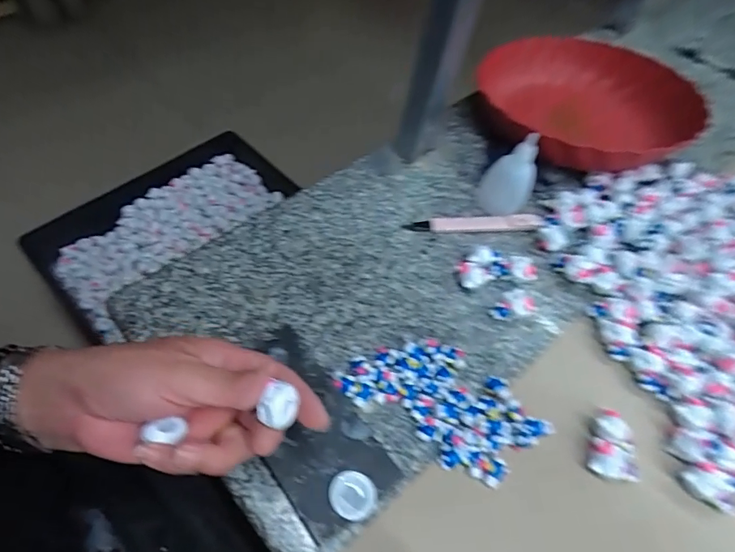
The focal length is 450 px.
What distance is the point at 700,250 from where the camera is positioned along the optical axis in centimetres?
45.8

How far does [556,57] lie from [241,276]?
0.52 meters

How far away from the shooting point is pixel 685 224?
19.70 inches

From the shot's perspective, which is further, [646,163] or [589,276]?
[646,163]

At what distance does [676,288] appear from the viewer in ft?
1.49

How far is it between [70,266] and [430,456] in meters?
0.72

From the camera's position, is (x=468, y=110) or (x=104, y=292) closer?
(x=468, y=110)

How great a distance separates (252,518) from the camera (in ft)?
1.00

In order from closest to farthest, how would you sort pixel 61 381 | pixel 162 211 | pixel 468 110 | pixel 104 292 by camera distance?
1. pixel 61 381
2. pixel 468 110
3. pixel 104 292
4. pixel 162 211

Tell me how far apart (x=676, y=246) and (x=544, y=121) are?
27.9 cm

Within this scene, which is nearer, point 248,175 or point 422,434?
point 422,434

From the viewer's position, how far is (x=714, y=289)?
1.448 ft

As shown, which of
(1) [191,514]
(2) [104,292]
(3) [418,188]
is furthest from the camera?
(2) [104,292]

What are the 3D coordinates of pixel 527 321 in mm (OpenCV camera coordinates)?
(144, 42, 427)

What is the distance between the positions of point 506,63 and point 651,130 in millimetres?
197

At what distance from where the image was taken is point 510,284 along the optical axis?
452mm

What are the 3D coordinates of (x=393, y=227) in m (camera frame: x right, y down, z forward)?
(0.025, -0.050, 0.472)

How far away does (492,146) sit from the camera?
22.55 inches

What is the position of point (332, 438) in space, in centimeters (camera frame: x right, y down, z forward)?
(-2.6, 11.8, 32.5)

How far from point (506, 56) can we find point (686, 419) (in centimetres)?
46.8

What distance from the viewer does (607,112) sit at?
649 millimetres

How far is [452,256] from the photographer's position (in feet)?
1.52

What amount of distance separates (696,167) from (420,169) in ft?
1.03
